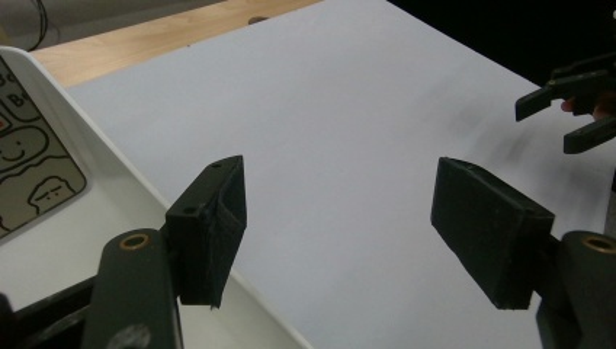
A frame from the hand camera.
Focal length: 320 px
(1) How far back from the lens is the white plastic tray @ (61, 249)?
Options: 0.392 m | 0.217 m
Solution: 0.217 m
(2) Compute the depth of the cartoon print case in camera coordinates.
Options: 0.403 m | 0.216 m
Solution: 0.216 m
